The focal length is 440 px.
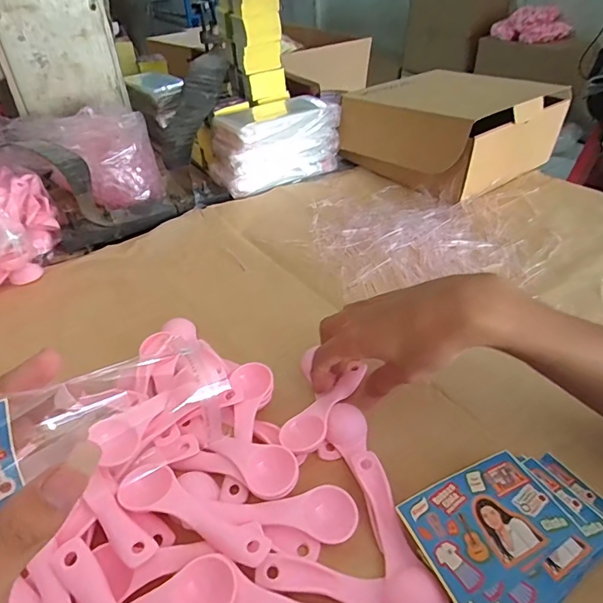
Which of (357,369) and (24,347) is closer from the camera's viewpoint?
(357,369)

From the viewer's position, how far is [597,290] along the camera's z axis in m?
0.479

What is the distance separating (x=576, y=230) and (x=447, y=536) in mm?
458

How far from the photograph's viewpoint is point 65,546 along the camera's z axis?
0.881 ft

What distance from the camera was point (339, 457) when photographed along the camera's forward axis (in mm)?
339

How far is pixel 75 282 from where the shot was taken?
0.524 m

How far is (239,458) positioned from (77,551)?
0.111m

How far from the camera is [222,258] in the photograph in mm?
551

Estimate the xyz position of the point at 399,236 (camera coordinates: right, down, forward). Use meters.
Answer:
(0.119, -0.079, 0.538)

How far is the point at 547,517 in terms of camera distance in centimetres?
27.3

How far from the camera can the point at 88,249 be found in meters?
0.582

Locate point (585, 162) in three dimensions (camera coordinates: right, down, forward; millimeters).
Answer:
(1413, -694, 2212)

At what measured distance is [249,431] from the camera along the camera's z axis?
1.123ft

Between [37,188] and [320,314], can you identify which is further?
[37,188]

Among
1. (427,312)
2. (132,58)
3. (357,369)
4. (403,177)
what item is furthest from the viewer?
(132,58)

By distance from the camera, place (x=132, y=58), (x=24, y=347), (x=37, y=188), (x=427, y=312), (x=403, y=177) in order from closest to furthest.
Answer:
(x=427, y=312)
(x=24, y=347)
(x=37, y=188)
(x=403, y=177)
(x=132, y=58)

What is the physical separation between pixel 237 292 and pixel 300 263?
0.084m

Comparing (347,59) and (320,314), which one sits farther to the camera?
(347,59)

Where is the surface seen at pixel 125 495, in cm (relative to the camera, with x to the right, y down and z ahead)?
(-11.7, 12.9, 29.6)

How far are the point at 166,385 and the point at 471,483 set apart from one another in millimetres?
245

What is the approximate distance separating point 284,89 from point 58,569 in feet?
2.316

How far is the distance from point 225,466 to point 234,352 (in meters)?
0.135

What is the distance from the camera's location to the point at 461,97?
75.3 cm
